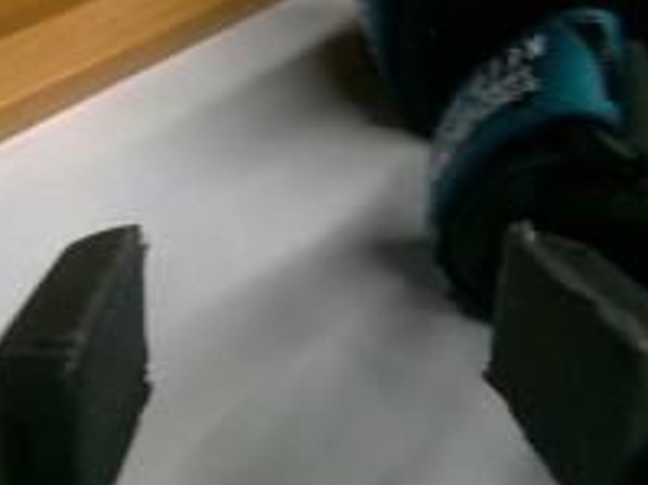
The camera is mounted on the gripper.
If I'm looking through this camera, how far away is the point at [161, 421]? 0.129 meters
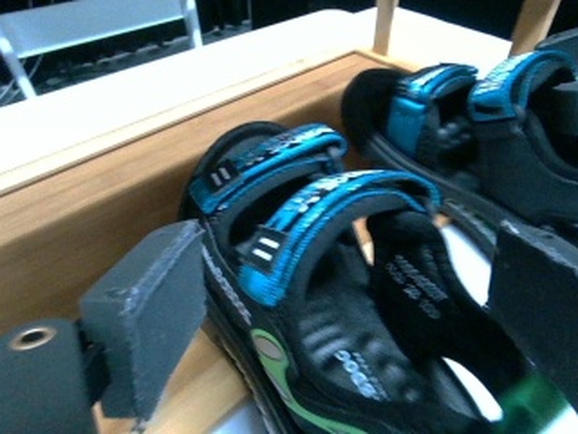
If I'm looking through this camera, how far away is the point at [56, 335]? 0.065 meters
